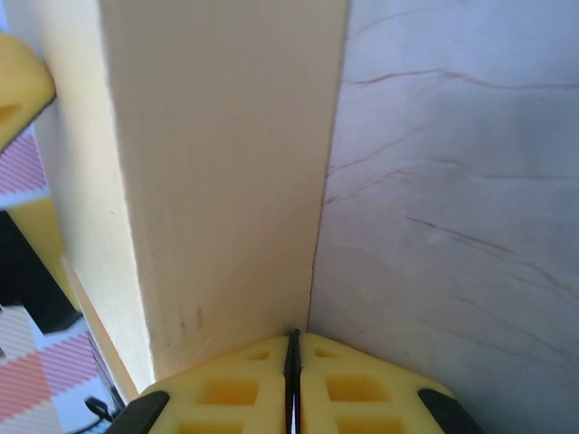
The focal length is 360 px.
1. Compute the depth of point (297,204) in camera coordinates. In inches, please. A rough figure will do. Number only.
3
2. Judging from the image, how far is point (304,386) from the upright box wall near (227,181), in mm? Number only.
39
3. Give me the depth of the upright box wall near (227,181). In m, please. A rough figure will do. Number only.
0.06
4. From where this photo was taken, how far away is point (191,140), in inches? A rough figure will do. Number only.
2
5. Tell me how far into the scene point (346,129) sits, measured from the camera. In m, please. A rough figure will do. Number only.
0.07
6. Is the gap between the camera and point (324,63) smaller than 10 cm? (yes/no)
Yes.
